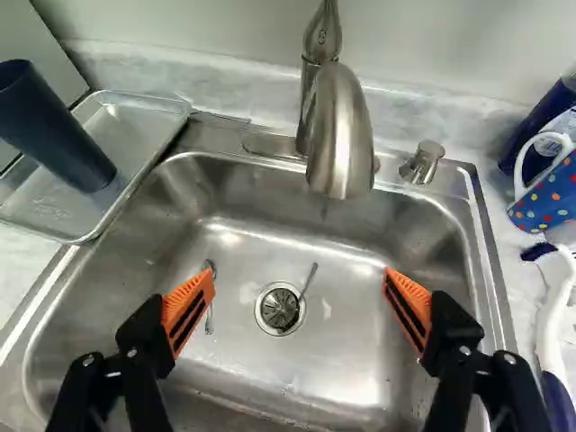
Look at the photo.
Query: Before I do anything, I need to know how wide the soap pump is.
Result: roughly 0.044 m
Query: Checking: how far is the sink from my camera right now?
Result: Estimated at 0.427 m.
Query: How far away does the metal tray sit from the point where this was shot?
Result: Depth: 0.447 m.
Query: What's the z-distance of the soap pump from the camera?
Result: The camera is 0.350 m from the soap pump.
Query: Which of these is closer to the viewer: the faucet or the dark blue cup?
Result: The faucet, it seems.
